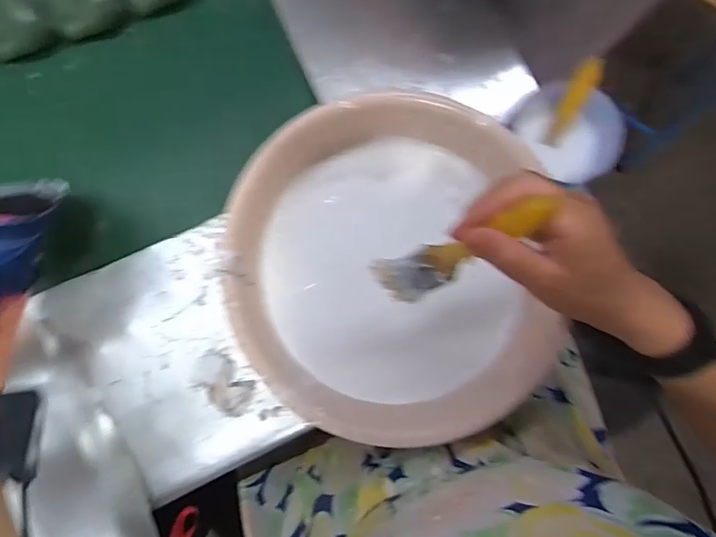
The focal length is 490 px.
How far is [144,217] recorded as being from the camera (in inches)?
23.08

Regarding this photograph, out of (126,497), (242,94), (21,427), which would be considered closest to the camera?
(21,427)

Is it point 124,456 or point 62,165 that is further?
point 62,165

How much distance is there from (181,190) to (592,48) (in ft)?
2.236

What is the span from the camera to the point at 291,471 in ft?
1.869

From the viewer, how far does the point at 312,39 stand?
2.064ft

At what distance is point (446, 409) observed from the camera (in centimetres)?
44.4

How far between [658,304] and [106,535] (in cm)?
54.9

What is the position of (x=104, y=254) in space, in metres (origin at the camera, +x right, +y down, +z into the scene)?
(-0.298, -0.016, 0.571)

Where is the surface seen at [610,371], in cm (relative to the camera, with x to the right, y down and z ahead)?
(23.7, 9.6, 46.6)

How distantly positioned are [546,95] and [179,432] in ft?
1.727

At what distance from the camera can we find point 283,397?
1.357ft

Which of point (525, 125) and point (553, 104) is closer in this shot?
point (553, 104)

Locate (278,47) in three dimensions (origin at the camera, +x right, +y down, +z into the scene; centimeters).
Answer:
(-9.0, -24.9, 54.8)

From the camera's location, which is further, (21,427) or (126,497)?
(126,497)

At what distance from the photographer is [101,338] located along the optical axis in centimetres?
52.5

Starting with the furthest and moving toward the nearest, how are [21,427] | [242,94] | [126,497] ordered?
1. [242,94]
2. [126,497]
3. [21,427]

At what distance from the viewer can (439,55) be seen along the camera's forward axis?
0.586 m

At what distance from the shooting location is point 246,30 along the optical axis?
0.557 metres

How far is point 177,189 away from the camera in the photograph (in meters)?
0.582

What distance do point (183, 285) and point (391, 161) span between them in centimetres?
26.2

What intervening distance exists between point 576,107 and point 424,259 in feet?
0.813

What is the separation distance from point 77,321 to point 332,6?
1.567ft
